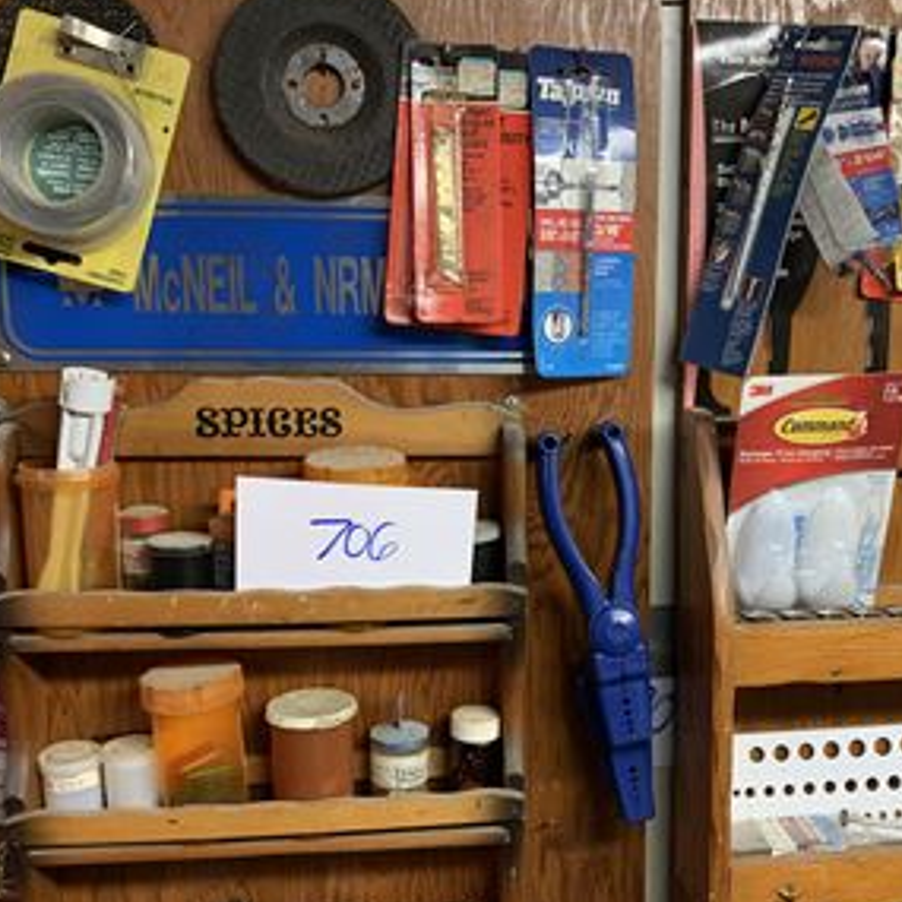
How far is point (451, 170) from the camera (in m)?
0.826
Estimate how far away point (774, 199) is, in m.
0.833
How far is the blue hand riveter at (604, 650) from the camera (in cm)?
84.6
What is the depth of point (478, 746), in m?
0.852
